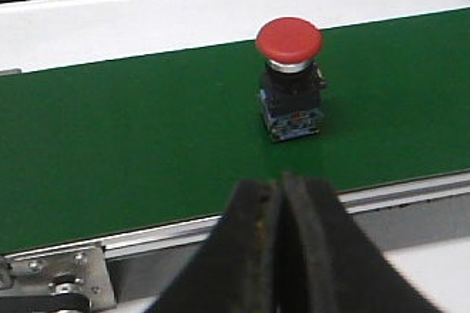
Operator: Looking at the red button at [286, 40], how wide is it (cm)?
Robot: 3.6 cm
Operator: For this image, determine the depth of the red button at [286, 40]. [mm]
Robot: 392 mm
